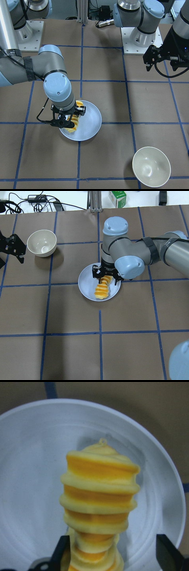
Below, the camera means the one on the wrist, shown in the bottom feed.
From the wrist camera view, is the blue plate at pixel 19,480 on the gripper's left side? (yes/no)
yes
How big is the sideways gap from the hand to the bread at pixel 98,496, and which way? Reply in plain English.
Roughly 0.5 inches to the left.
camera image wise should i go up or down to be aiming at the bread at pixel 98,496
Reply in plain English.
In the picture, up.
